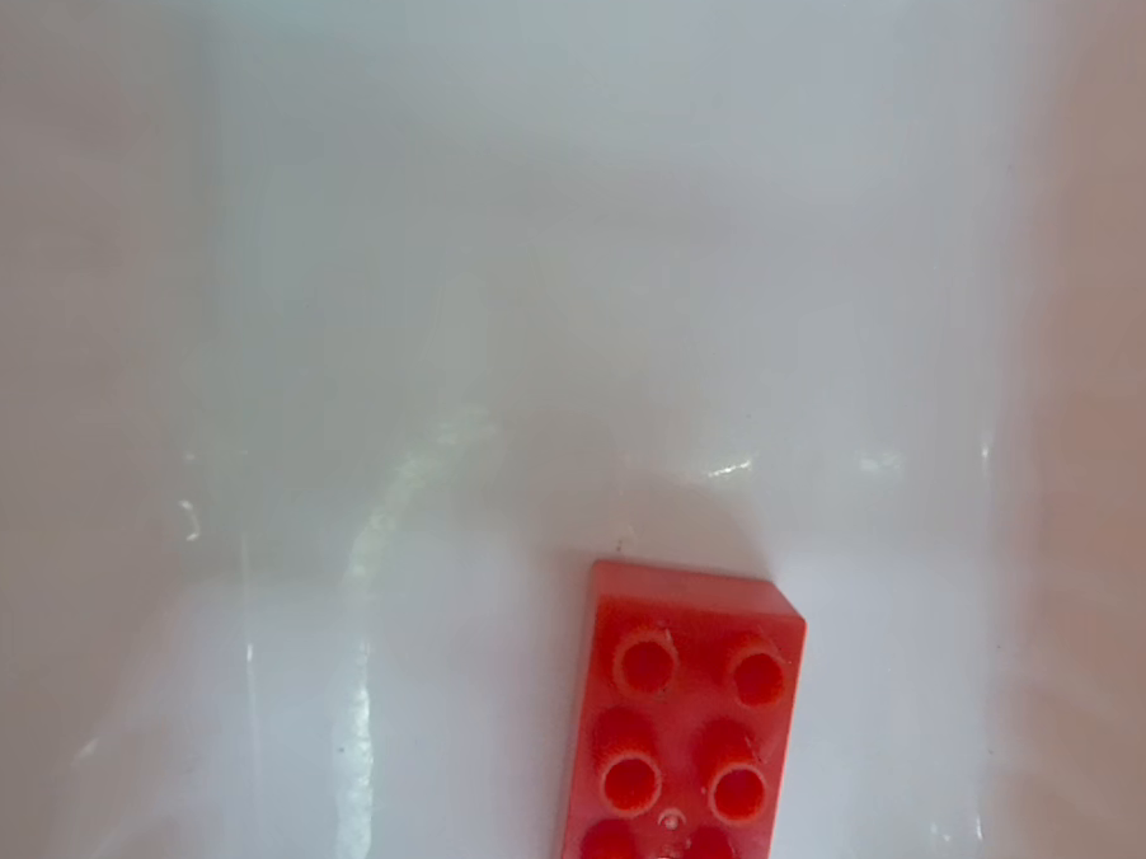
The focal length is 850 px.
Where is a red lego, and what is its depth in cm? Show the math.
Position in the image: (694, 642)
Edge pixels: (569, 793), (772, 819)
Apparent span = √((772 − 569)² + (819 − 793)²) = 205 px
True span ≈ 3.0 cm
Depth = focal length × true span / apparent span = 850 × 3.0 / 205 = 12.4 cm
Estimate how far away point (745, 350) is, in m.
0.140
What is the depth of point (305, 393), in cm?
13.3
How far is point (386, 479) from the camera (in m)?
0.136
